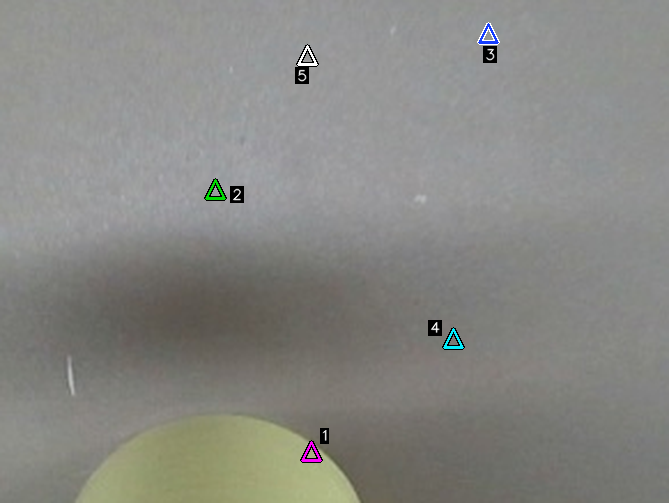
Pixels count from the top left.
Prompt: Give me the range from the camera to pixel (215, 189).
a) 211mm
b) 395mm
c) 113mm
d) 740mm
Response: a) 211mm

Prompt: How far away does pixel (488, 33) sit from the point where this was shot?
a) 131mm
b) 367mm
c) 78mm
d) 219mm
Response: d) 219mm

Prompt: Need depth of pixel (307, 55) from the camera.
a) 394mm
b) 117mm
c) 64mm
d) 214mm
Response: d) 214mm

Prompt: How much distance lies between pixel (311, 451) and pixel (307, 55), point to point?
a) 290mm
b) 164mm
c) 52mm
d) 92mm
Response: d) 92mm

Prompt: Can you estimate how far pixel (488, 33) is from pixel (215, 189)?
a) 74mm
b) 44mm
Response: a) 74mm

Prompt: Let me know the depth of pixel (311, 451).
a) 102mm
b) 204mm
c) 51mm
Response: b) 204mm

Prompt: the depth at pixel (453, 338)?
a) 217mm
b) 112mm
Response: a) 217mm

